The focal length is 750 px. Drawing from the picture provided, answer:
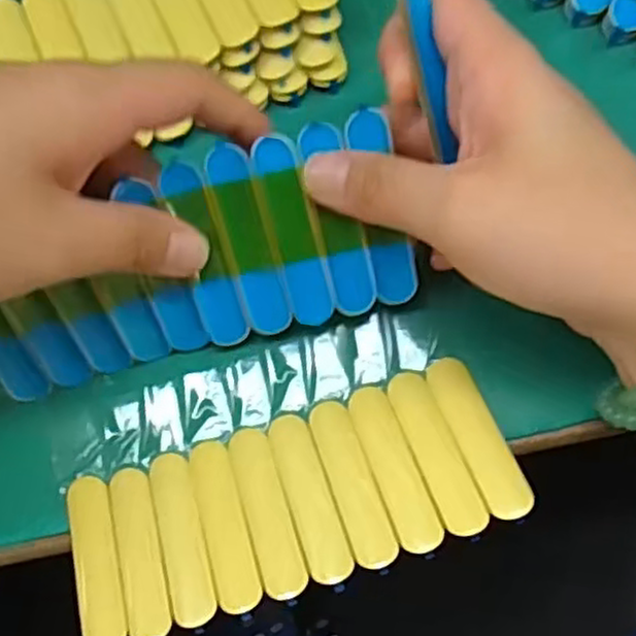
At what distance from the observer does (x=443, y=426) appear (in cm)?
25.6

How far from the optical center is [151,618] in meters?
0.231

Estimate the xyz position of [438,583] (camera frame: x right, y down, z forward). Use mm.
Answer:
(70, 155, 417)

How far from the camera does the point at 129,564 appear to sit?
0.242 m

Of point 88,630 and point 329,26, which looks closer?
point 88,630

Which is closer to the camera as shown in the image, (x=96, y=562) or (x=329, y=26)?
(x=96, y=562)

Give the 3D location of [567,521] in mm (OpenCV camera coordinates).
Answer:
(137, 112, 399)

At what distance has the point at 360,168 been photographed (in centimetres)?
24.5

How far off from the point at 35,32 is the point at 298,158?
12.0 cm

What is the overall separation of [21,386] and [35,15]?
14.1 cm

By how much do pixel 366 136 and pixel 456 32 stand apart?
1.62 inches

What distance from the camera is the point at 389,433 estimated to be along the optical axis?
0.845 ft

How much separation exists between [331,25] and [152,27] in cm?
6.6

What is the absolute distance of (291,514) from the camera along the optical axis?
0.804ft

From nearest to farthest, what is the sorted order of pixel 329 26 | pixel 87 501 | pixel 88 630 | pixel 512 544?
pixel 88 630 < pixel 87 501 < pixel 329 26 < pixel 512 544

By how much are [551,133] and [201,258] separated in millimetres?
111

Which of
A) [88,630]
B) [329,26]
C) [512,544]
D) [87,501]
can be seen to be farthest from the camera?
[512,544]

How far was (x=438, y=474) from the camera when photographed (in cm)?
24.7

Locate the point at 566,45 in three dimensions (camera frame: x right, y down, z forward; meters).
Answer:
(0.094, -0.100, 0.306)

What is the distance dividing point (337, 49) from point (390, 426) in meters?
0.142

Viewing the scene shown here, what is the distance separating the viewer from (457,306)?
0.272m

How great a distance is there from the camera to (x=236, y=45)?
0.289m

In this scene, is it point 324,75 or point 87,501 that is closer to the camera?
point 87,501
